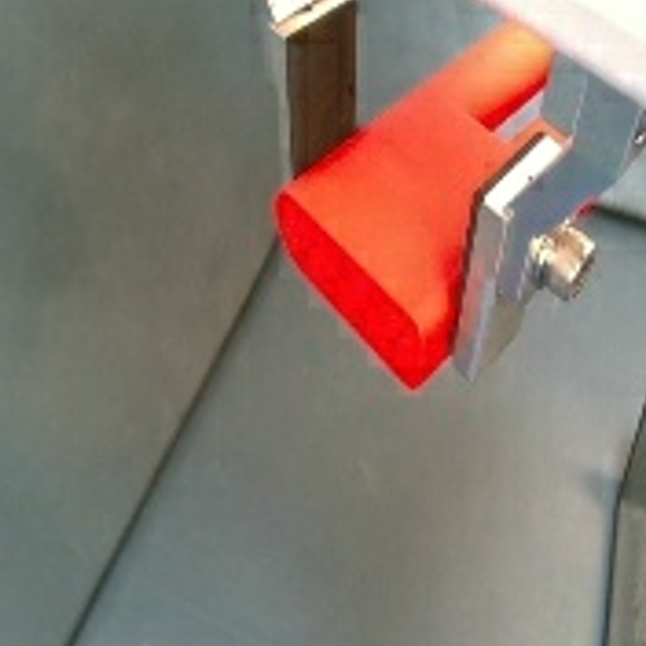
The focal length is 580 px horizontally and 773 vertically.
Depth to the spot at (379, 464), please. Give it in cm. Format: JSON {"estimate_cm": 27.6}
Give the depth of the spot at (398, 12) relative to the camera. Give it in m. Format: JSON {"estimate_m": 0.375}
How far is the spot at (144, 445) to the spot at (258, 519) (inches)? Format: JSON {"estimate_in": 2.3}
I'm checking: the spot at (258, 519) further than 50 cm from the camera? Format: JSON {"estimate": false}
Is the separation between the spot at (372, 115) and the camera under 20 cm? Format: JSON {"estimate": false}
